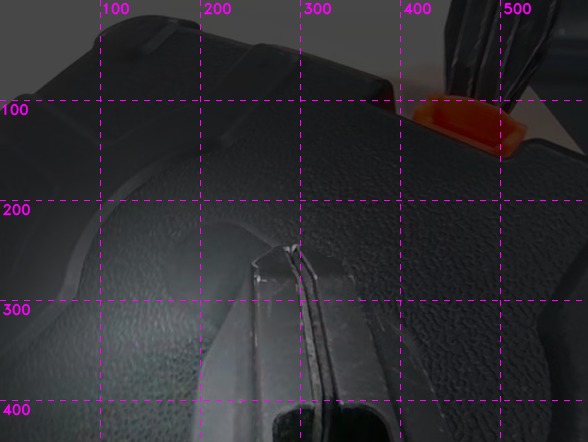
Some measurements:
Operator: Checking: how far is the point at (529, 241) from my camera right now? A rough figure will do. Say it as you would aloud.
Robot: one hundred nineteen millimetres
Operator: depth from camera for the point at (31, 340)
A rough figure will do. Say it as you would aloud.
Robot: one hundred twenty-one millimetres
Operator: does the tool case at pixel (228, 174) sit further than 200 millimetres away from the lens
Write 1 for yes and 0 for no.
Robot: 0
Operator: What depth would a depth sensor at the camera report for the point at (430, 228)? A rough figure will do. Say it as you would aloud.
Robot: one hundred twenty-two millimetres
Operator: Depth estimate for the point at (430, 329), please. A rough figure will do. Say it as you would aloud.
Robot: one hundred eight millimetres
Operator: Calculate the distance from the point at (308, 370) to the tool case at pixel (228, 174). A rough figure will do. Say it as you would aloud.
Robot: eighty-eight millimetres
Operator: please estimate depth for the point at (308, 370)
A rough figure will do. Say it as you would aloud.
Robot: sixty-three millimetres
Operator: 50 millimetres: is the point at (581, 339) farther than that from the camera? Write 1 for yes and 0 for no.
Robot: 1
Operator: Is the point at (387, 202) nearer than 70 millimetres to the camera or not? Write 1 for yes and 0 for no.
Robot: 0
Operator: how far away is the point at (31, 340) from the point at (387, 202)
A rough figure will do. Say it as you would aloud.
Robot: ninety-seven millimetres
